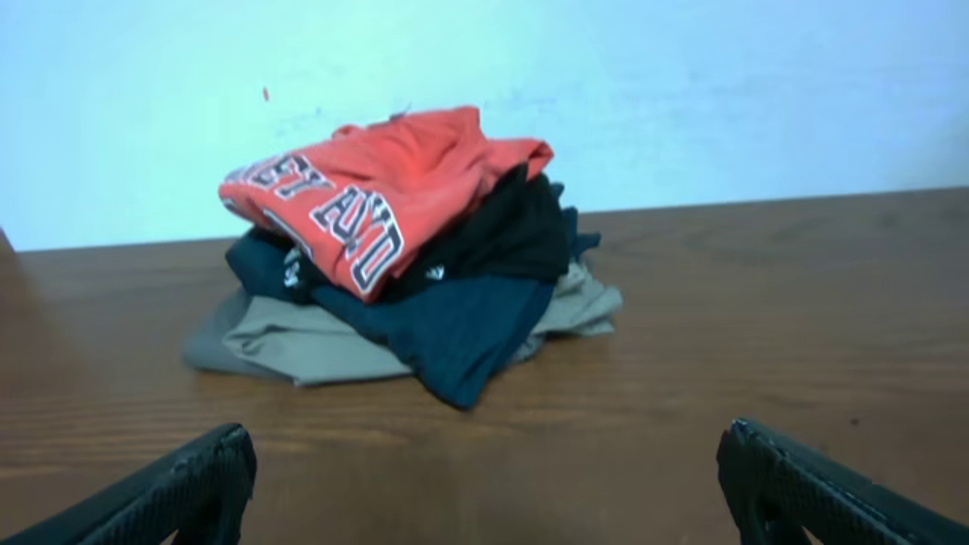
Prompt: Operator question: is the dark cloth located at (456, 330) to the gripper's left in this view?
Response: Yes

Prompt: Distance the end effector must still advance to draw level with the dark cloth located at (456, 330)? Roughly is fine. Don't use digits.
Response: Eight inches

